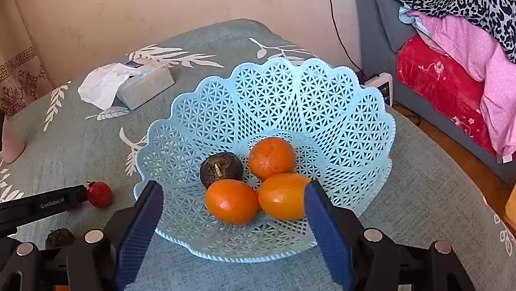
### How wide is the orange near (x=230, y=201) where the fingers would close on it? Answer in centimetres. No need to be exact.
4 cm

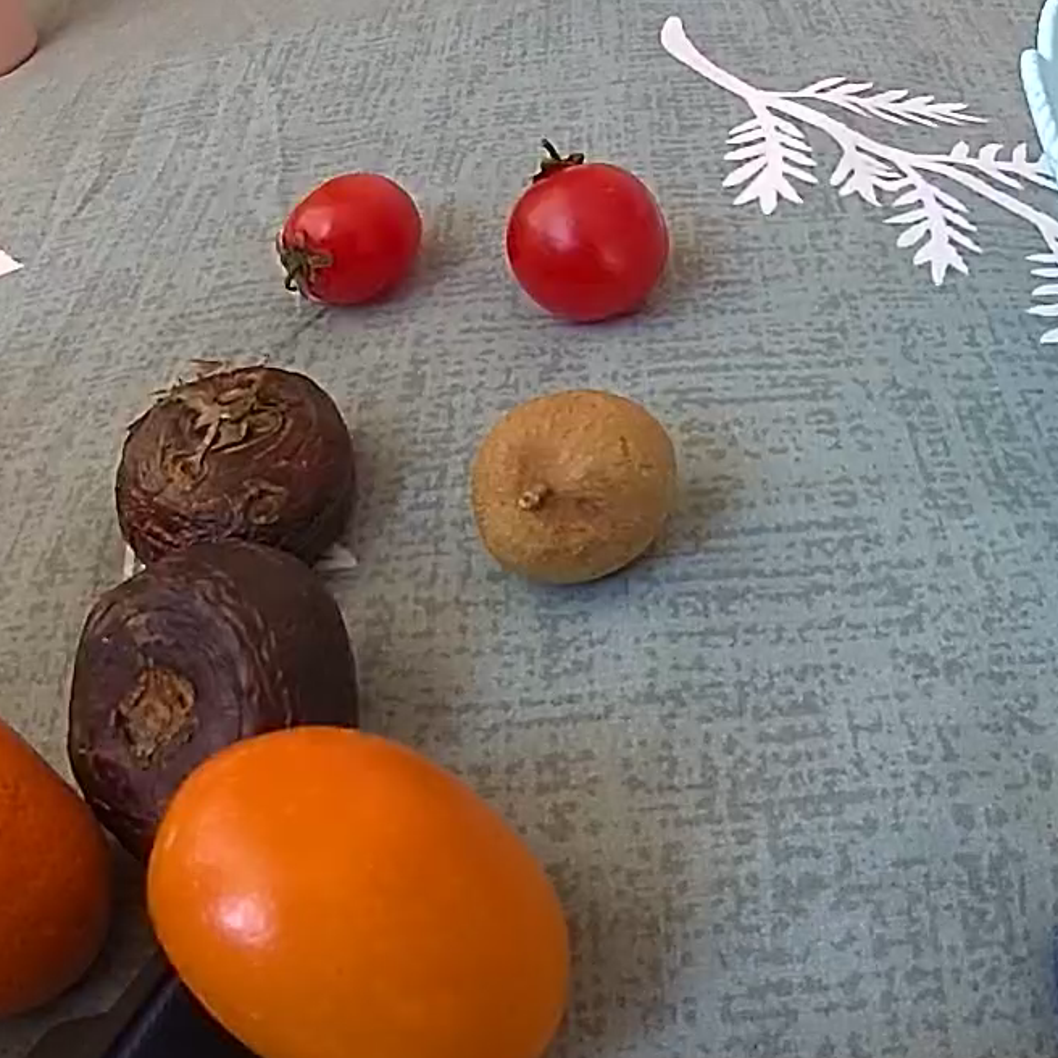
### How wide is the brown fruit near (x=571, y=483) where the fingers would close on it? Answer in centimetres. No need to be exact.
3 cm

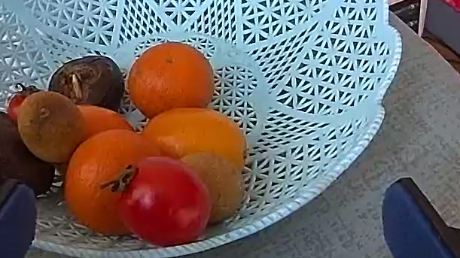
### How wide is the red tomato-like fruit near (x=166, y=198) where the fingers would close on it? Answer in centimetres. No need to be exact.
3 cm

